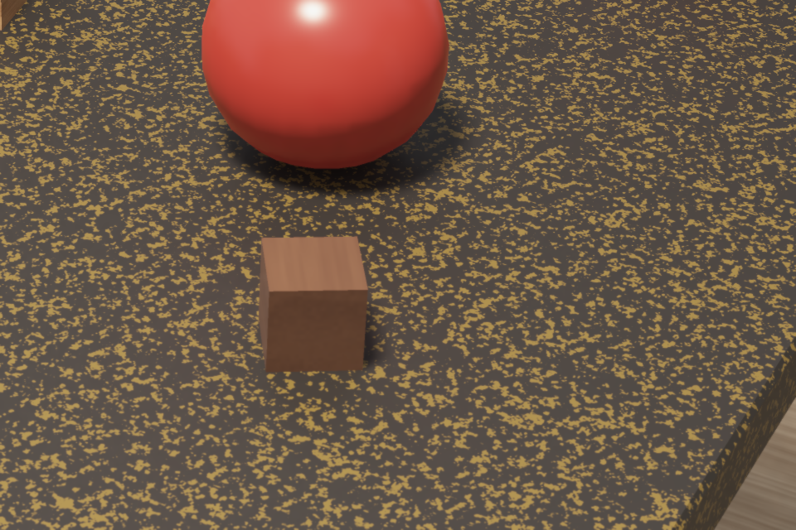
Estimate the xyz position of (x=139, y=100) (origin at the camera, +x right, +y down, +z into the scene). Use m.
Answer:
(-0.092, -0.059, 0.870)

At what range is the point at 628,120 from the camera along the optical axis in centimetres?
88.0

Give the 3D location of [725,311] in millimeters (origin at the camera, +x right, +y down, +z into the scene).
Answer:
(104, 15, 779)

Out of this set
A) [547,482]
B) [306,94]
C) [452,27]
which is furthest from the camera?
[452,27]

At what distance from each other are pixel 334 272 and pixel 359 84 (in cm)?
8.7

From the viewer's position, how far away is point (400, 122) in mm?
809

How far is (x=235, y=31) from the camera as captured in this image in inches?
31.46

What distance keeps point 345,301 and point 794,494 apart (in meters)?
1.535

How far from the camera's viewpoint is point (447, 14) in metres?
0.942

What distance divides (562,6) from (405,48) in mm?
170

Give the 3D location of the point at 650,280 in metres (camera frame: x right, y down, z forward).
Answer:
(0.082, 0.005, 0.792)

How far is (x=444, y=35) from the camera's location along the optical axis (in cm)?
82.0

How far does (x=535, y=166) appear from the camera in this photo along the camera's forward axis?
84.8cm

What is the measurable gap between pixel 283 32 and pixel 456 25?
0.157 meters

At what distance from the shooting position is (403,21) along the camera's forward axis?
798 mm

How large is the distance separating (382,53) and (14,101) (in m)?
0.149

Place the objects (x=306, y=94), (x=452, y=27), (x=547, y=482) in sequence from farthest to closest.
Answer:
(x=452, y=27) → (x=306, y=94) → (x=547, y=482)

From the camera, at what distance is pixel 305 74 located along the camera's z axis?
790 mm

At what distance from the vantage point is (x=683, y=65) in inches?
36.15

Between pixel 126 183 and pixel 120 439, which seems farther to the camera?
pixel 126 183

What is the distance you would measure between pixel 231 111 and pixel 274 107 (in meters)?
0.020

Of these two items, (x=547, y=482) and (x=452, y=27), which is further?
(x=452, y=27)

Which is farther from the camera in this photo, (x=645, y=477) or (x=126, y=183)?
(x=126, y=183)
